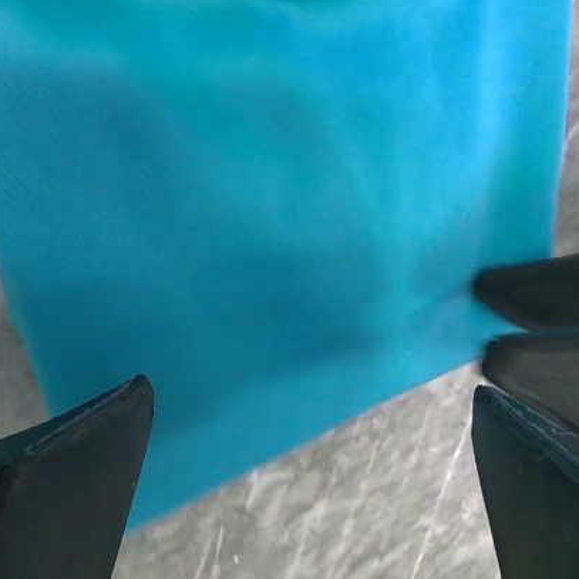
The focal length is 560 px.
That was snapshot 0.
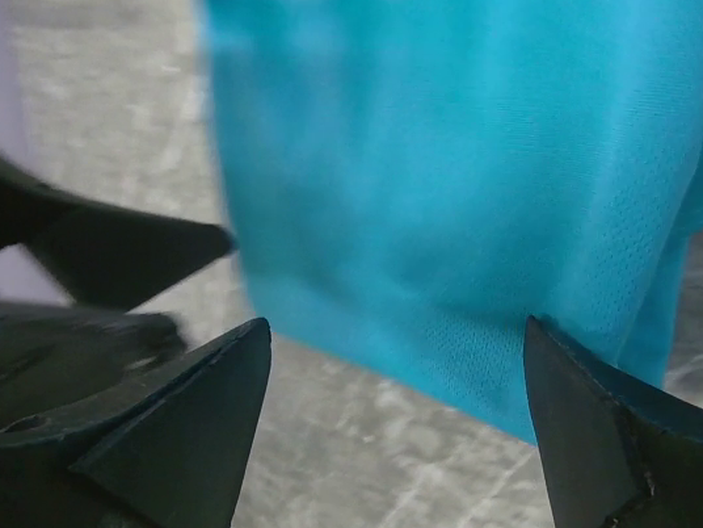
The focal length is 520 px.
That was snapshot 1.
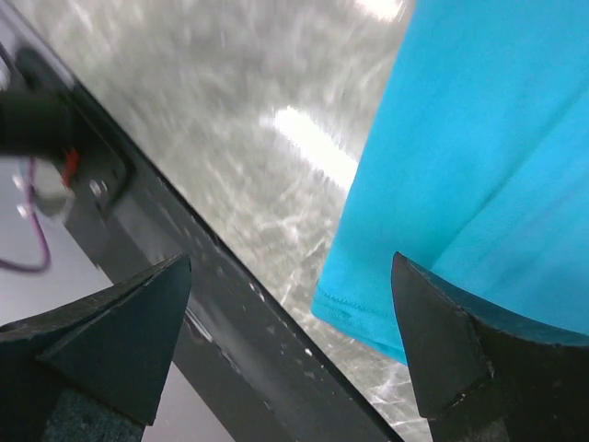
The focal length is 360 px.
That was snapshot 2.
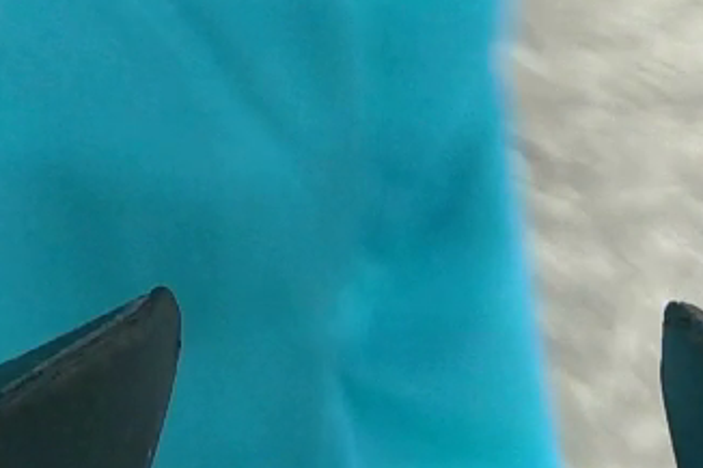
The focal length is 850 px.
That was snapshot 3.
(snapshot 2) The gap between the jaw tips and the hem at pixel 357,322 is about 10 cm.
